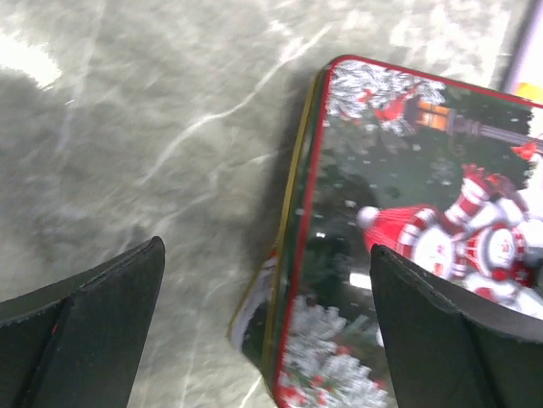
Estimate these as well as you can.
Can you estimate how far the spot at pixel (418, 24) is from the spot at pixel (304, 244)? (Unit: cm)
Approximately 18.1 centimeters
Which sits closer to the camera, the spot at pixel (327, 44) or the spot at pixel (378, 178), in this frame?
The spot at pixel (378, 178)
the camera and the spot at pixel (294, 181) more than 27 centimeters apart? Answer yes or no.
No
Measured from the camera, is the spot at pixel (344, 238) farther than the spot at pixel (82, 72)? Answer yes or no.
Yes
checking depth order, the spot at pixel (304, 244) or the spot at pixel (418, 24) nearer the camera?
The spot at pixel (304, 244)
how far is the spot at pixel (378, 178) from the spot at pixel (344, 238) in real life
(Unit: cm)
Approximately 3.2 centimeters
The spot at pixel (294, 181) from the spot at pixel (327, 44), distance? (Unit: cm)
Approximately 8.8 centimeters
